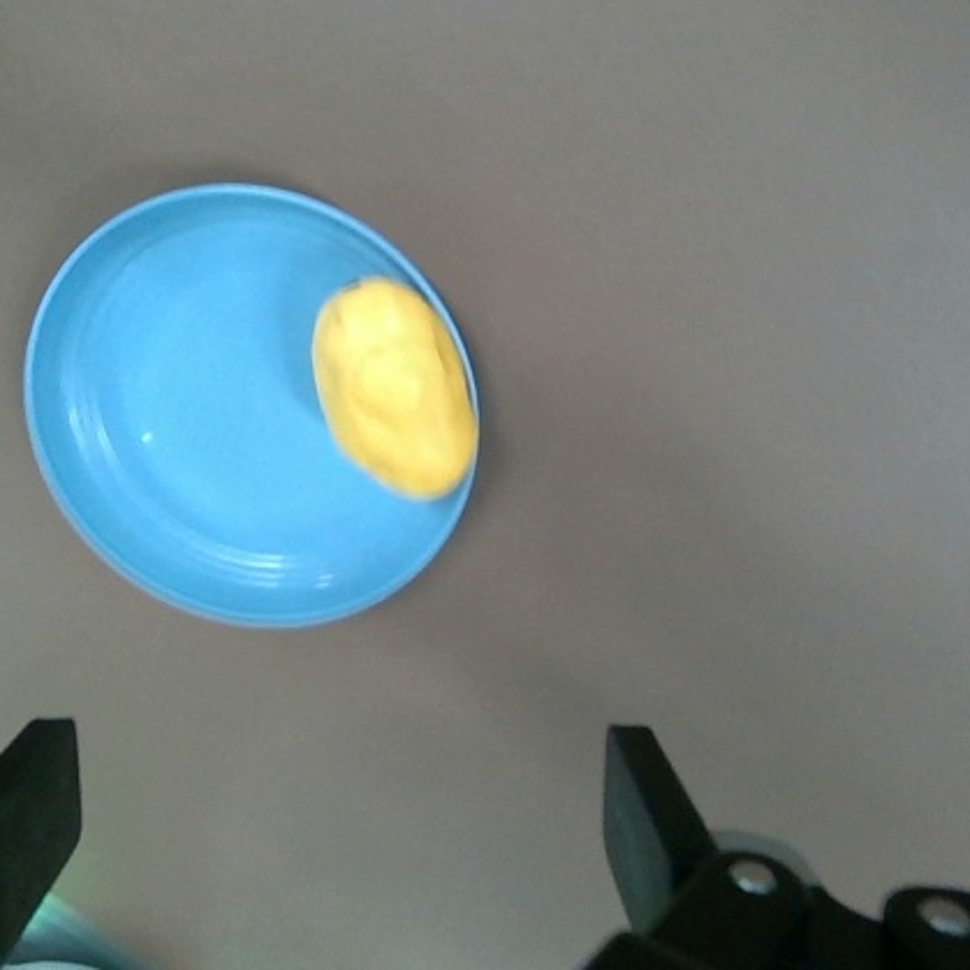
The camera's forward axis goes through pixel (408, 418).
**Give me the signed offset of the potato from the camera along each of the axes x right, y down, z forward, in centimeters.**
(-0.4, -1.1, 32.8)

